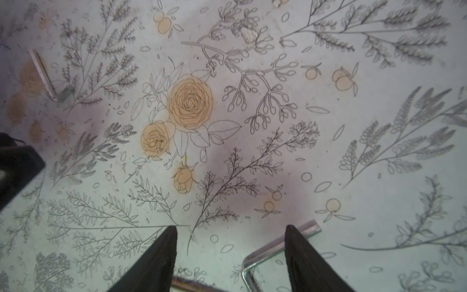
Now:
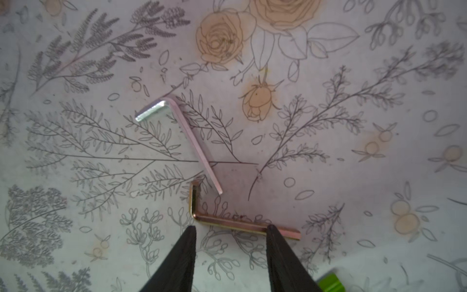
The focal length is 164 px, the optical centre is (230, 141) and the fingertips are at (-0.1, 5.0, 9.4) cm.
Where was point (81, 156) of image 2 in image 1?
[78, 228]
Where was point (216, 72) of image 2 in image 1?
[155, 161]
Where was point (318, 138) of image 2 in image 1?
[228, 202]
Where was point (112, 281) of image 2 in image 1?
out of view
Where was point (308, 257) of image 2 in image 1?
out of view
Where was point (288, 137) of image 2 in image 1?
[207, 203]
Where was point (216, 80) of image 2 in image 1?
[155, 167]
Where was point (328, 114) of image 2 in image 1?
[232, 183]
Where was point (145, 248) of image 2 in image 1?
out of view
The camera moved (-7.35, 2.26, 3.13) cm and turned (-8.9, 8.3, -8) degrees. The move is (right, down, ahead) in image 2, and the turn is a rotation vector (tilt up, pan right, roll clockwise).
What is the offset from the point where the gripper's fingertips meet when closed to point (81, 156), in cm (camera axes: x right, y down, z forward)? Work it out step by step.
Match in image 1: (78, 228)
Lens distortion: small
Without the rotation = (78, 228) rotated by (8.9, -8.3, 8) degrees = (28, 184)
Disparity in x = 28 - 81 = -53 px
Pixels from centre = 28 - 230 = -202 px
Depth = (focal length * move right - pixels from centre * move ahead) / disparity = (164 * (-7.35) - (-202) * 3.13) / (-53) = (-1205.4 - (-632.26)) / (-53) = -573.14 / (-53) = 10.8 cm
Right of the camera = (x - centre x) * depth / focal length = (81 - 230) * 10.8 / 164 = -9.8 cm
Down from the camera = (y - centre y) * depth / focal length = (156 - 141) * 10.8 / 164 = 1.0 cm
From the fingertips = (right, down, depth) - fingertips = (-9.8, 1.0, 10.8) - (-0.1, 5.0, 9.4) = (-9.7, -4.0, 1.4) cm
Between the fingers? no
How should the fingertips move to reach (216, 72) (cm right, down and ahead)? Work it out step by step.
Match in image 1: (155, 161)
Lens distortion: small
Without the rotation = (155, 161) rotated by (8.9, -8.3, 8) degrees = (124, 123)
Disparity in x = 124 - 216 = -92 px
Pixels from centre = 124 - 230 = -106 px
Depth = (focal length * move right - pixels from centre * move ahead) / disparity = (164 * (-7.35) - (-106) * 3.13) / (-92) = (-1205.4 - (-331.78)) / (-92) = -873.62 / (-92) = 9.5 cm
Right of the camera: about -0.8 cm
Down from the camera: about -3.8 cm
From the fingertips = (right, down, depth) - fingertips = (-0.8, -3.8, 9.5) - (-0.1, 5.0, 9.4) = (-0.7, -8.8, 0.1) cm
Between the fingers? no
